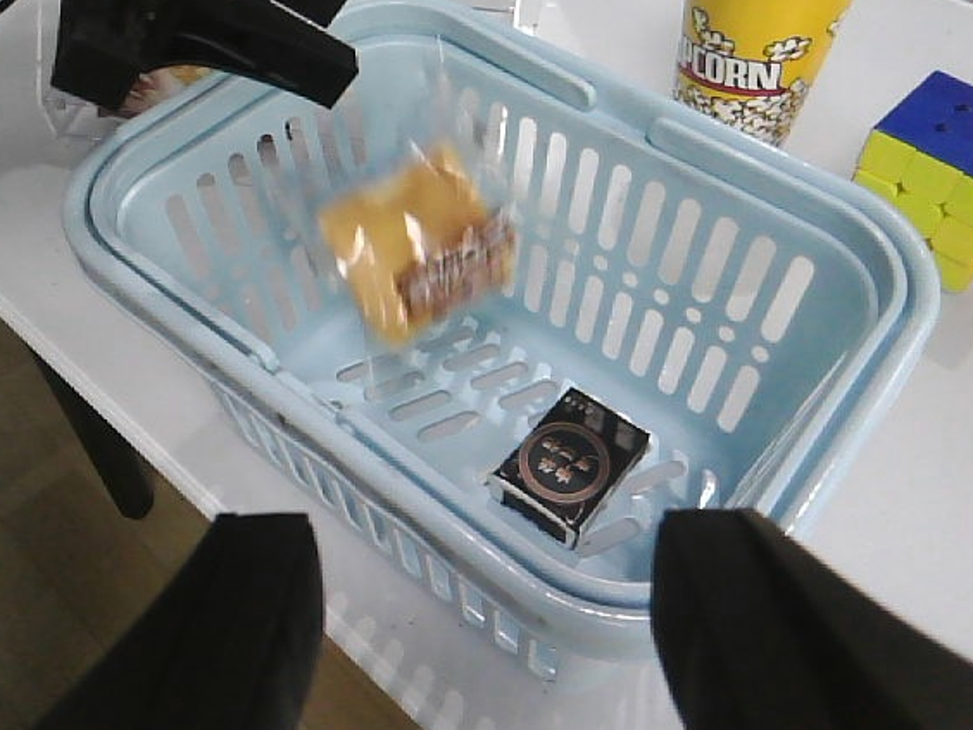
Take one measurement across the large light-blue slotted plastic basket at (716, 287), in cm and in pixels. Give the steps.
Real size: about 26.0 cm
Opposite edges: (318, 500), (649, 93)
Size in pixels = sqrt((649 - 318)^2 + (500 - 93)^2) = 525 px
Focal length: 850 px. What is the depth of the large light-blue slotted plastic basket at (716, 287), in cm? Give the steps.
Distance from the camera = focal length * real size / size in pixels = 850 * 26.0 / 525 = 42.1 cm
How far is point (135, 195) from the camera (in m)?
0.369
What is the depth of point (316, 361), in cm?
51.7
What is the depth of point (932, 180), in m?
0.521
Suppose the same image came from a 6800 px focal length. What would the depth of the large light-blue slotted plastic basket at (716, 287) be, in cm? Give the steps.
Distance from the camera = focal length * real size / size in pixels = 6800 * 26.0 / 525 = 336.8 cm
